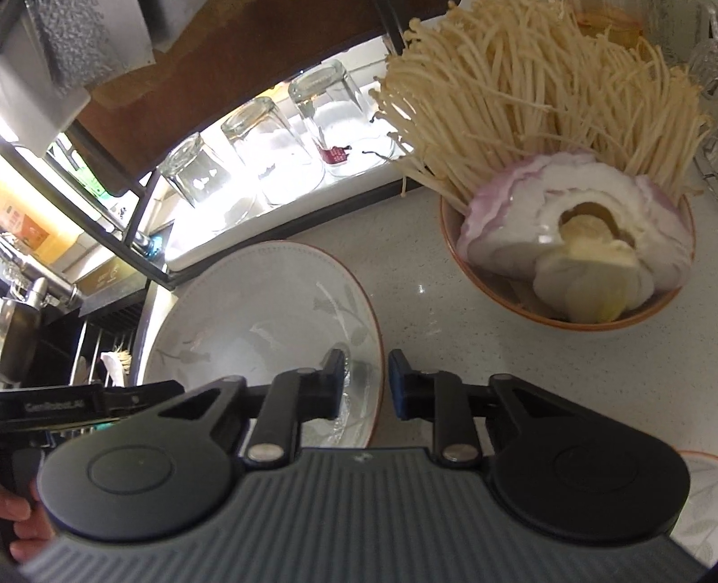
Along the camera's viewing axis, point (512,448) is 54 millimeters out.
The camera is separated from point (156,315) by 298 millimeters.
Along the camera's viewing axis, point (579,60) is 107 millimeters out.
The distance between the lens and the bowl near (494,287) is 115 millimeters.
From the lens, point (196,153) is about 267 millimeters away.
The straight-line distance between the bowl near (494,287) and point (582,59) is 123 millimeters.
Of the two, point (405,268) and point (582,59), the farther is point (405,268).
